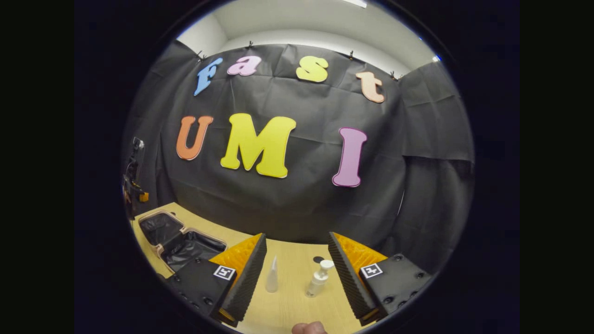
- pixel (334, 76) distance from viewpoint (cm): 65.8
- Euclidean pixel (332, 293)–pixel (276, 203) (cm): 52.9
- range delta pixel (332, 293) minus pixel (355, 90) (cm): -28.5
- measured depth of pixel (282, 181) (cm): 72.2
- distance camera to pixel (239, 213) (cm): 77.4
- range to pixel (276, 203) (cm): 73.2
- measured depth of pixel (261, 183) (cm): 72.5
